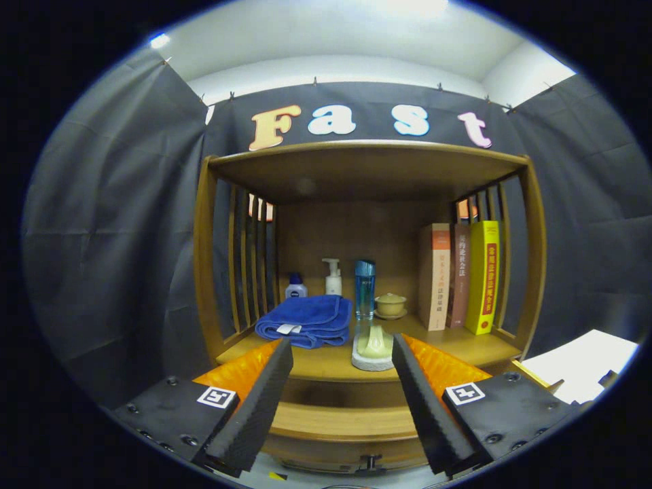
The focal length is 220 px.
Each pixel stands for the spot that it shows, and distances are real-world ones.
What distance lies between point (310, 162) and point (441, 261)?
0.357 meters

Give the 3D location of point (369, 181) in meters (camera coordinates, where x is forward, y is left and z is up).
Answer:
(0.482, -0.096, 0.165)

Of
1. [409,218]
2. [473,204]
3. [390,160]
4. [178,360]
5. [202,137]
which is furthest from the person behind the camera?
[202,137]

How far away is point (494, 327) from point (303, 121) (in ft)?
4.614

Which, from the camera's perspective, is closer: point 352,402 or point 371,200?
point 352,402

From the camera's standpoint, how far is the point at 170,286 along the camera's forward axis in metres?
0.837

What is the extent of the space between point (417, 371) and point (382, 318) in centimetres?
51.6

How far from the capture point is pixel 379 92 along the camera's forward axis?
1.117 metres

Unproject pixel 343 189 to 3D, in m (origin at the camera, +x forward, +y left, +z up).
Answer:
(0.547, -0.044, 0.159)

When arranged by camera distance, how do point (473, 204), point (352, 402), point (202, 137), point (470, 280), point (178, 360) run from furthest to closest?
point (202, 137) > point (178, 360) > point (473, 204) > point (470, 280) > point (352, 402)

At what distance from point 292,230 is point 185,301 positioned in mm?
705

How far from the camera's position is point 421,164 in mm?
368

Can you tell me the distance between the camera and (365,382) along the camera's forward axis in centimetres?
27.2

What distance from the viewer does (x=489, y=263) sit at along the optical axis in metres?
0.367

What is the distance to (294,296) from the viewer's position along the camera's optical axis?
2.019 ft

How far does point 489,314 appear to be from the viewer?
0.354m

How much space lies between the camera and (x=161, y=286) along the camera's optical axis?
80.5 cm

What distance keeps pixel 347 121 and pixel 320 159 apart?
100.4 centimetres

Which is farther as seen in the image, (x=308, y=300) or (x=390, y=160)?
(x=308, y=300)

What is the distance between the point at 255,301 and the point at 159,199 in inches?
32.61

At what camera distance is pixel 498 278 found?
14.07 inches

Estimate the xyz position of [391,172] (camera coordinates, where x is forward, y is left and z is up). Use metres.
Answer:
(0.423, -0.133, 0.171)

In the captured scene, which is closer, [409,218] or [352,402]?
[352,402]
